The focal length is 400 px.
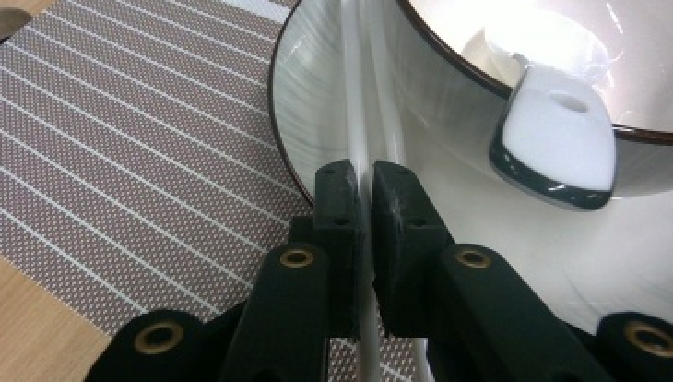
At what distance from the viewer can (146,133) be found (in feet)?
0.552

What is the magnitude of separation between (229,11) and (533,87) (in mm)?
175

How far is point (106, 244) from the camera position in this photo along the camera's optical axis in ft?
0.480

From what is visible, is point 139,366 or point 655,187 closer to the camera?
point 139,366

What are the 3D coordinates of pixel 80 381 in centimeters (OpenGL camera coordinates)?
(-8.2, -6.1, -12.6)

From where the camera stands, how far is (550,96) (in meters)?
0.067

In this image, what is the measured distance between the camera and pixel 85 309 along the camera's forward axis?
0.136 m

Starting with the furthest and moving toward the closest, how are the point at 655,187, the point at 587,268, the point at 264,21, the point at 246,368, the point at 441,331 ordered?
the point at 264,21
the point at 587,268
the point at 655,187
the point at 441,331
the point at 246,368

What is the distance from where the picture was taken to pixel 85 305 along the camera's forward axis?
0.448 ft

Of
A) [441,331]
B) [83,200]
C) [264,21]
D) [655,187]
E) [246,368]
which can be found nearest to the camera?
[246,368]

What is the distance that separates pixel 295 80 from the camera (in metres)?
0.147

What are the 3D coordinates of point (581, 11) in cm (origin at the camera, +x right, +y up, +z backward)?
(8.5, 6.2, -14.0)

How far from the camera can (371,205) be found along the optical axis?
10.2 centimetres

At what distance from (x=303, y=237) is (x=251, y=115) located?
0.100m

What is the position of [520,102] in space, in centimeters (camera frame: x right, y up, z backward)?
(3.0, 1.4, -6.5)

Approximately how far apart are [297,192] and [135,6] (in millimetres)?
144

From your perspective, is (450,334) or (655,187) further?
(655,187)

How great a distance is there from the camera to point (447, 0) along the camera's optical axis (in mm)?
134

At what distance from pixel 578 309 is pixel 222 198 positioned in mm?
121

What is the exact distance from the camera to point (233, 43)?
19.1cm

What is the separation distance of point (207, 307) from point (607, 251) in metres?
0.133

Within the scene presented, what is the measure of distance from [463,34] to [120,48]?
0.525ft

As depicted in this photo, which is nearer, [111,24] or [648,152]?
[648,152]
